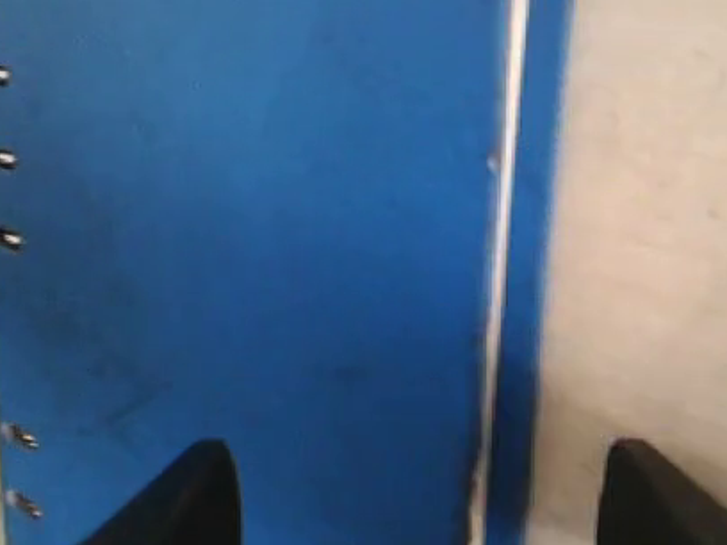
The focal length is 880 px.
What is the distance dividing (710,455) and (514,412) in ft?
0.105

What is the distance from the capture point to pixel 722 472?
11.1 cm

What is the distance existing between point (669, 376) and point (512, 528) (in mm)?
39

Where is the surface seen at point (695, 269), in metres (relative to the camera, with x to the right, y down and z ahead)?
(0.043, 0.000, 0.110)

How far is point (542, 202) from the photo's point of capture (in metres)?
0.125

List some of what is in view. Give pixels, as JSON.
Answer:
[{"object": "cover", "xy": [250, 202]}]

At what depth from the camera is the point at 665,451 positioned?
117mm

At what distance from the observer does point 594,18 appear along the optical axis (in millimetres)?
117

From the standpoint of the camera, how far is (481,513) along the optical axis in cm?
14.1

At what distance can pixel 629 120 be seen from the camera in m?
0.115

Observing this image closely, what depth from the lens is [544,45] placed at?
4.83 inches

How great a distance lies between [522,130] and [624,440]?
0.047 meters

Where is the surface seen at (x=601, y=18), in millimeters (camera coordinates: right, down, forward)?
(32, -34, 116)

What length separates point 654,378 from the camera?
116 millimetres
